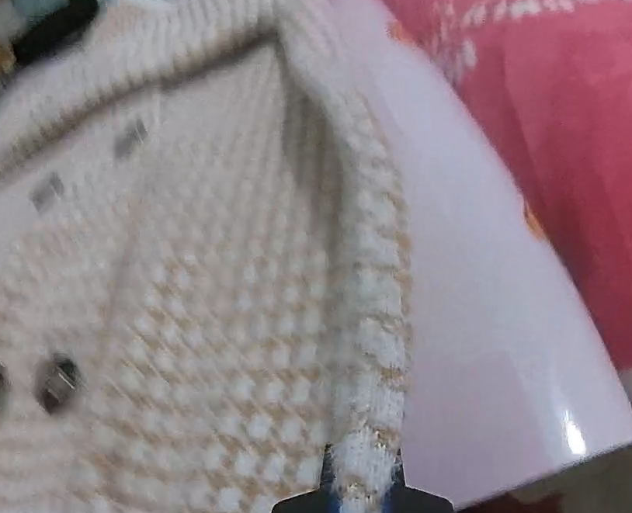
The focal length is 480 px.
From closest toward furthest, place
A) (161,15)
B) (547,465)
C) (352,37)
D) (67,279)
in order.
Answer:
(547,465)
(67,279)
(352,37)
(161,15)

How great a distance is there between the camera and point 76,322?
0.220m

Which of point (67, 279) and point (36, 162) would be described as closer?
point (67, 279)

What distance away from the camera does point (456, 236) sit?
17.5cm

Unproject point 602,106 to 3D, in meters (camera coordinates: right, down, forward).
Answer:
(0.123, -0.073, 0.178)

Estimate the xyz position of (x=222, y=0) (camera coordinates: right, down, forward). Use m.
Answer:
(-0.094, -0.250, 0.409)

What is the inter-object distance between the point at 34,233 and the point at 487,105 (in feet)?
0.939

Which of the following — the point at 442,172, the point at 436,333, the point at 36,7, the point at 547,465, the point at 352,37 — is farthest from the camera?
the point at 36,7

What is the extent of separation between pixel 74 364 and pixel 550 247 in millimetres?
216

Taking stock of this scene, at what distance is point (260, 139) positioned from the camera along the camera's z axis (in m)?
0.261

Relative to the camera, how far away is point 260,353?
0.178 metres

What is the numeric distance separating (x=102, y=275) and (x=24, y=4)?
6.404 feet

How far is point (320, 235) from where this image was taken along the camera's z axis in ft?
0.666

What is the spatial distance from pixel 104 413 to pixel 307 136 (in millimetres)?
167

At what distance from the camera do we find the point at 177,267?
22.1 centimetres

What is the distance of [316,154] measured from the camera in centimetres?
23.7

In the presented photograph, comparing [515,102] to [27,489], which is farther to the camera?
[515,102]

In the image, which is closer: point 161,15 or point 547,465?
point 547,465

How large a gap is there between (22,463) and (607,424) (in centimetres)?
23.6

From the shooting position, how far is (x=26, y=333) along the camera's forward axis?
22.8 cm

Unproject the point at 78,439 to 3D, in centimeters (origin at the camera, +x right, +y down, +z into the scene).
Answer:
(-10.5, 7.3, 17.7)

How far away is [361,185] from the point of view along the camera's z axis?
0.174m

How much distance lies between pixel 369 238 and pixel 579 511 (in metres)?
0.131
